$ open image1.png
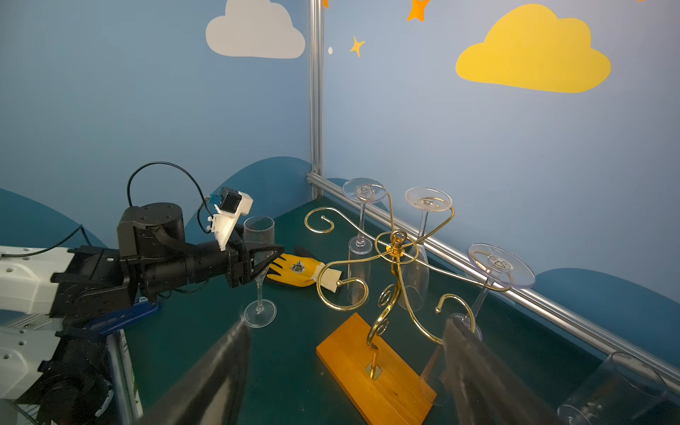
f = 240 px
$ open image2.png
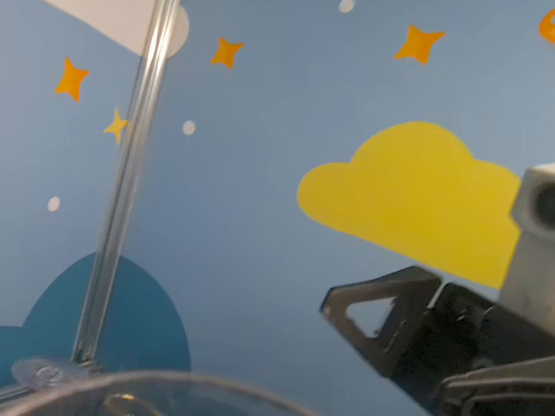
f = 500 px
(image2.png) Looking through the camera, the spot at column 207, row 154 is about 34.6 inches away.
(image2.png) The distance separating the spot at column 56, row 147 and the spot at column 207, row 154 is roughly 10.1 inches.
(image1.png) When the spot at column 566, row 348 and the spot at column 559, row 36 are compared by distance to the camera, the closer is the spot at column 559, row 36.
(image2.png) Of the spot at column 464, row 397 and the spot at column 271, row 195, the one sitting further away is the spot at column 271, row 195.
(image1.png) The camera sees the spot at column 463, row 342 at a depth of 3.2 inches.
